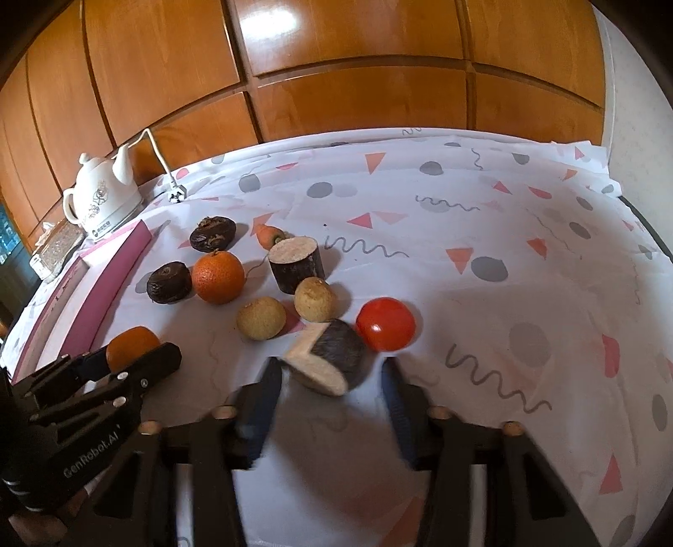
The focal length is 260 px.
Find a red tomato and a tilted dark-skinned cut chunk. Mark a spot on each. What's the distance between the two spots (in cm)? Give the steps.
Red tomato: at (385, 324), depth ≈ 12.4 cm
Tilted dark-skinned cut chunk: at (328, 358), depth ≈ 10.6 cm
Offset across the image ≈ 3.0 cm
Depth offset = 12.4 − 10.6 = 1.8 cm
Distance = √(offset across the image² + depth offset²) = √(3.0² + 1.8²) = 3.5 cm
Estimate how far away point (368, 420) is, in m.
0.110
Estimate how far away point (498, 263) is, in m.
0.166
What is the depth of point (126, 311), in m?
0.190
